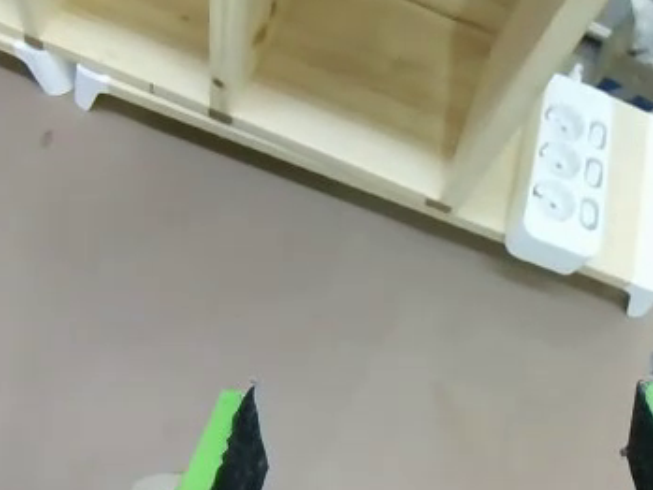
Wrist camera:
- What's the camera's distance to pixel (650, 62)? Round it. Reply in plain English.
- Looks like 170 cm.
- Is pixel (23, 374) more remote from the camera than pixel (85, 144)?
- Nope.
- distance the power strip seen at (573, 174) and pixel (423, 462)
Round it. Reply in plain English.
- Roughly 26 cm in a straight line.
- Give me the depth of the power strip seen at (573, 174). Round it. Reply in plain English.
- Roughly 53 cm from the viewpoint.
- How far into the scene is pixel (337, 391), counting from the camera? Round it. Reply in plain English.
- Somewhere near 53 cm.
